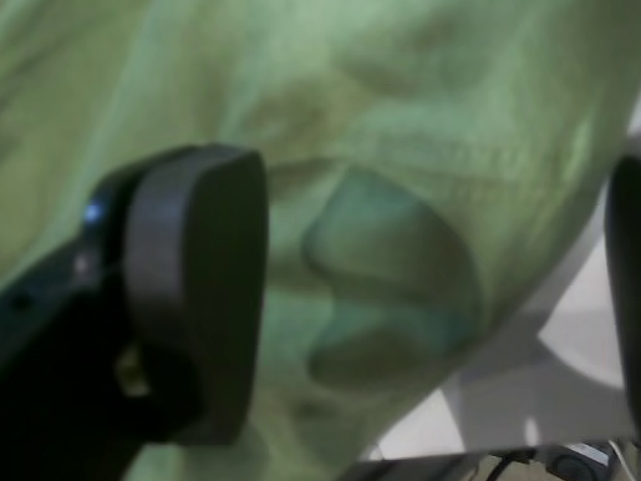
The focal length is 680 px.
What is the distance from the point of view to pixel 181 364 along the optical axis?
86 mm

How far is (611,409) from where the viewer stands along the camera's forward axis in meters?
0.116

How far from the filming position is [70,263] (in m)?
0.084

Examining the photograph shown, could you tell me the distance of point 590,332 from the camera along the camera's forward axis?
10.8 cm

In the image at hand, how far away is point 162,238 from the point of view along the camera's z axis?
0.270ft

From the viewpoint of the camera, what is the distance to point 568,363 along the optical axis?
115mm

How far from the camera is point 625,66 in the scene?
8.8 centimetres

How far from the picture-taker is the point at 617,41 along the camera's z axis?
87 millimetres

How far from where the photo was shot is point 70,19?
0.166 m
